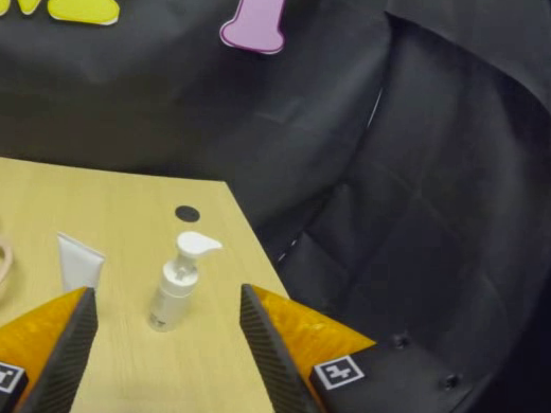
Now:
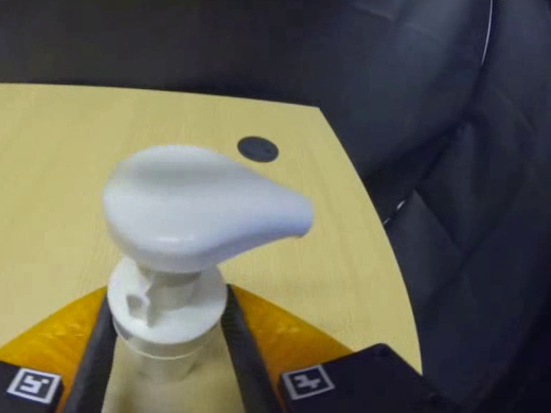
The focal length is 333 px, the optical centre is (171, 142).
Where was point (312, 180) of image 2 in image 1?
[221, 233]
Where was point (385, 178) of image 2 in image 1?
[274, 227]
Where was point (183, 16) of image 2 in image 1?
[141, 124]
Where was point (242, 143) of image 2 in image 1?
[177, 210]
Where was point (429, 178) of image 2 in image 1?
[314, 224]
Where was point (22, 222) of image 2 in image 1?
[60, 265]
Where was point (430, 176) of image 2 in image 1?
[312, 222]
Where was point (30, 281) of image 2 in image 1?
hidden
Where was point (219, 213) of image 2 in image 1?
[214, 244]
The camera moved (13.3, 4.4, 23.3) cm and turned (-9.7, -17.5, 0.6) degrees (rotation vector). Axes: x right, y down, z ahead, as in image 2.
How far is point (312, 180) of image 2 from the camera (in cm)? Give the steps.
Same point in image 1: (221, 233)
Lens distortion: too large to triangulate
Depth by eye ≈ 38.0 cm
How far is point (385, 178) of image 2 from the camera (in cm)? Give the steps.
Same point in image 1: (274, 227)
Lens distortion: too large to triangulate
Depth by eye ≈ 64.2 cm
